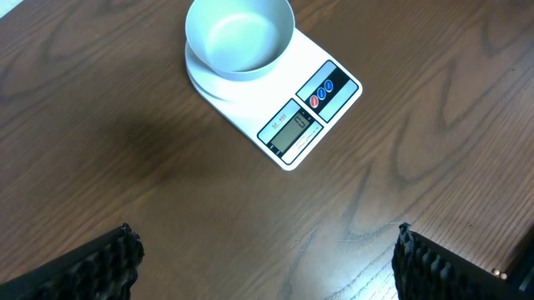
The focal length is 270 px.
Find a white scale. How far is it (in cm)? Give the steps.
Position in the image: (284, 107)
Edge pixels: (228, 119), (304, 35)
Apparent span = √((304 - 228)² + (119 - 35)²) = 113 px
Real span ≈ 15.2 cm
Depth = focal length · real span / apparent span = 270 · 15.2 / 113 = 36.3 cm
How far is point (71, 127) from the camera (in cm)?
35.9
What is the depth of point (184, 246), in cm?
32.5
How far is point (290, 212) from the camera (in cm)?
33.4
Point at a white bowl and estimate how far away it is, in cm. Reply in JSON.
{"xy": [239, 30], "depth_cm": 34.4}
